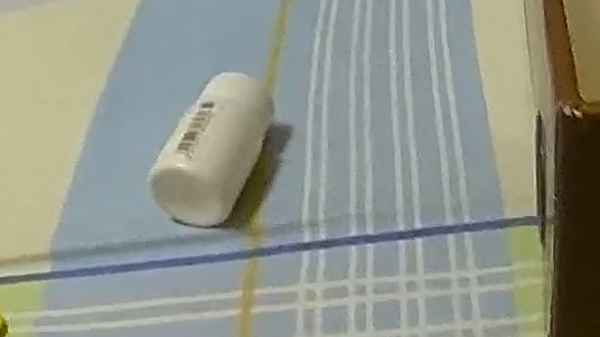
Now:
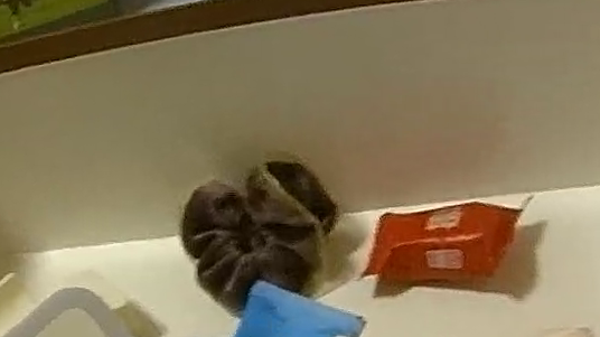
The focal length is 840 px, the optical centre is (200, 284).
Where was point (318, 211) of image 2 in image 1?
out of view
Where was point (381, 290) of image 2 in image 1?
out of view
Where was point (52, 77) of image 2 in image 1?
out of view
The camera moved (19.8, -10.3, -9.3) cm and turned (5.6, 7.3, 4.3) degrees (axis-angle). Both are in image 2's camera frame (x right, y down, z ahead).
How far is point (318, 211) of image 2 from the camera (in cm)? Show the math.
Match in image 1: out of view, so can't triangulate
Depth by eye ≈ 34.7 cm
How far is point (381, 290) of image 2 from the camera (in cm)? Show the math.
Match in image 1: out of view, so can't triangulate
Depth by eye ≈ 34.6 cm
